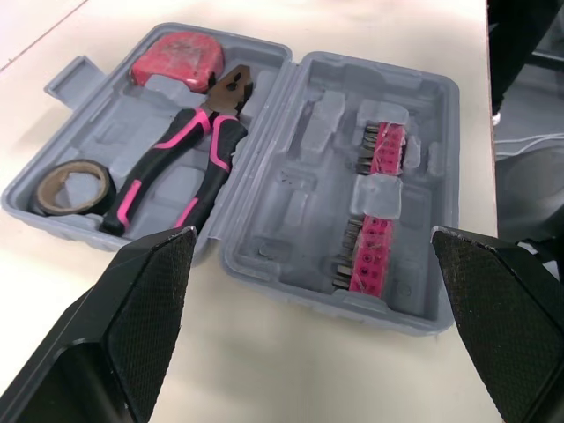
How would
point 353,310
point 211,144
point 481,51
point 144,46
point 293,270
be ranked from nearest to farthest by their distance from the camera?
point 353,310 < point 293,270 < point 211,144 < point 144,46 < point 481,51

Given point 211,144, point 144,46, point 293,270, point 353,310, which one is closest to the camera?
point 353,310

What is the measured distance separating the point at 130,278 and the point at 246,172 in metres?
0.151

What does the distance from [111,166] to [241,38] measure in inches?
5.85

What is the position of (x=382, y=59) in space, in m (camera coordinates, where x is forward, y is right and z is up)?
(0.301, 0.086, 0.132)

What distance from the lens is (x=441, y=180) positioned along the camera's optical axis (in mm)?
217

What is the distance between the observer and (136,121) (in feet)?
0.790

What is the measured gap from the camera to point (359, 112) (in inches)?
9.66

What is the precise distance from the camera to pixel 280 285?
17.0 centimetres

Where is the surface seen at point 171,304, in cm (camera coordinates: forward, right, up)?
(8.2, -2.6, -2.2)

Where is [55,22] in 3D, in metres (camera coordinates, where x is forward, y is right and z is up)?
(0.318, -0.210, 0.175)

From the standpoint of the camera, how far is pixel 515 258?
72mm

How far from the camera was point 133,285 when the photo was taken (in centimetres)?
6.4

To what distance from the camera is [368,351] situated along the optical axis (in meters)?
0.166

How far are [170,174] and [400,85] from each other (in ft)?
0.601

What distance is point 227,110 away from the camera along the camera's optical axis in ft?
0.785

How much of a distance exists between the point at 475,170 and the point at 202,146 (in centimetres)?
18.6

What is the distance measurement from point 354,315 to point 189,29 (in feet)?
0.840

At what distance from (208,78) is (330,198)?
13.3cm

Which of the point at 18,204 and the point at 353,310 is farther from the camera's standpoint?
the point at 18,204

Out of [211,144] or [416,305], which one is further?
[211,144]

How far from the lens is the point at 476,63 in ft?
1.010

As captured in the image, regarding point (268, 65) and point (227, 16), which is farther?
point (227, 16)
